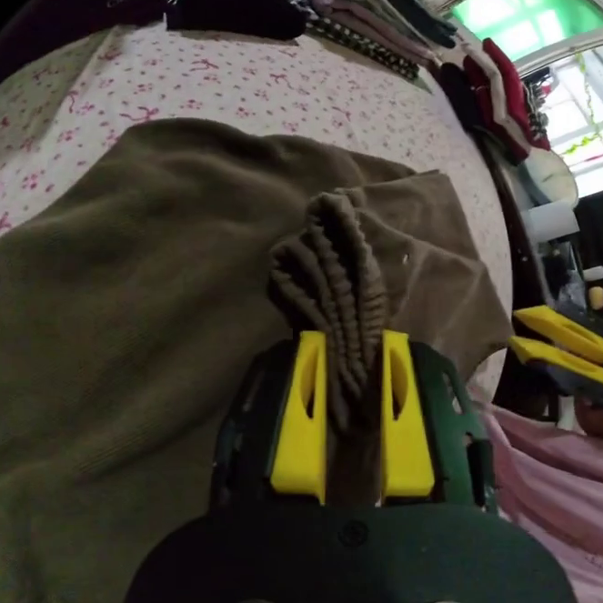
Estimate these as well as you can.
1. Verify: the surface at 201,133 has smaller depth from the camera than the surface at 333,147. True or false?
true
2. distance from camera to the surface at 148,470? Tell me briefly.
I'd estimate 0.143 m.
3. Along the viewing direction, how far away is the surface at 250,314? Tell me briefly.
Somewhere near 0.207 m.
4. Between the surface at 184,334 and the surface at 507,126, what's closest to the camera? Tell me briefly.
The surface at 184,334 is nearer the lens.
